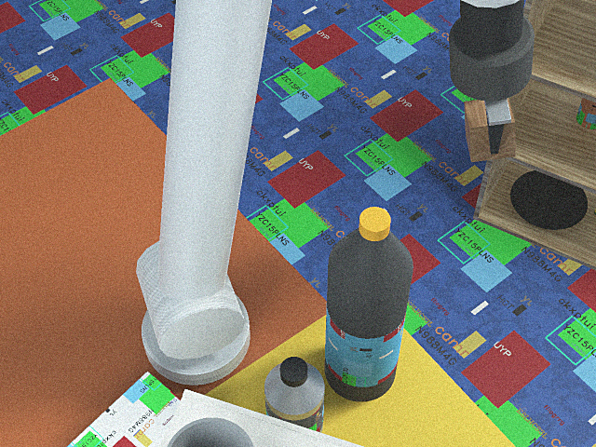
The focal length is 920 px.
Question: Would you say the bottle at <295, 394> or the spot at <209, 155> is farther from the camera?
Answer: bottle at <295, 394>

Question: Depth reading at the spot at <161, 343> (metres)? Digits only.
Answer: 1.039

Question: please estimate depth for the cube at <481, 135>
(in metres) Digits only.
Answer: 1.013

